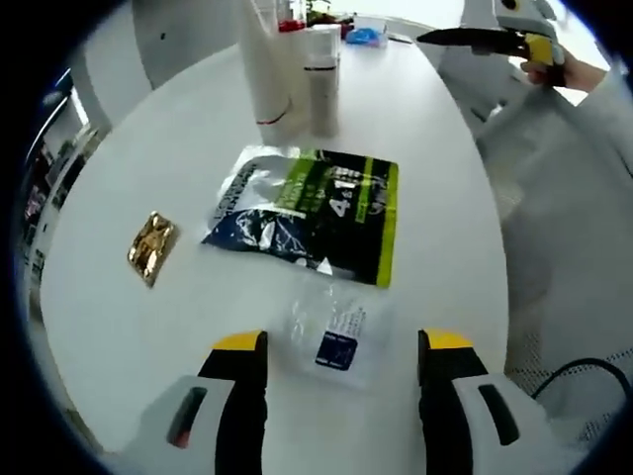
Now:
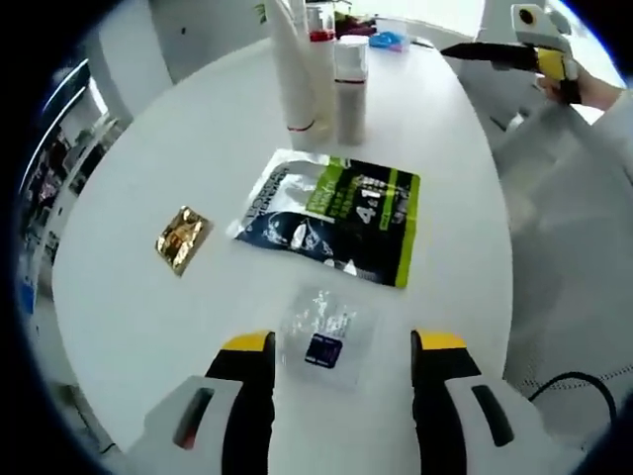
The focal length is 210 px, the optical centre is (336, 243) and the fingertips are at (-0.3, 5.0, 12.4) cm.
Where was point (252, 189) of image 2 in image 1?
[220, 188]
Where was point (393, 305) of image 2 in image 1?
[377, 304]
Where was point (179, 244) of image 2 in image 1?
[149, 253]
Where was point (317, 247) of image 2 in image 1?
[288, 246]
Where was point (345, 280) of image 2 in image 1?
[322, 280]
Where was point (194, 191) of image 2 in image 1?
[163, 196]
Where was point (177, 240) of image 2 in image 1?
[147, 248]
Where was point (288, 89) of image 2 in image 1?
[256, 81]
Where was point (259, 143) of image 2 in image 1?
[229, 141]
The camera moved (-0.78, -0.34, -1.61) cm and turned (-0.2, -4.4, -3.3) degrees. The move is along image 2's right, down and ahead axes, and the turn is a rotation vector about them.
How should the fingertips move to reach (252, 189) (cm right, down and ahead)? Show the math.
In image 1: (220, 188)
Lens distortion: too large to triangulate
Estimated depth ≈ 19.7 cm
Right of the camera ≈ -8.6 cm
Down from the camera ≈ -5.5 cm
Offset = (right, down, depth) − fingertips = (-8.6, -5.5, 19.7) − (-0.3, 5.0, 12.4) = (-8.3, -10.5, 7.3) cm
Between the fingers? no
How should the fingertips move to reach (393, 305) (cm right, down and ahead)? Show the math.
In image 1: (377, 304)
Lens distortion: small
Without the rotation = (377, 304) rotated by (0.2, 4.4, 3.3) degrees = (390, 307)
Disparity in x = 390 − 393 = -3 px, too small to triangulate
Estimated depth ≈ 14.7 cm
Right of the camera ≈ 4.2 cm
Down from the camera ≈ 4.5 cm
Offset = (right, down, depth) − fingertips = (4.2, 4.5, 14.7) − (-0.3, 5.0, 12.4) = (4.5, -0.5, 2.3) cm
Between the fingers? no
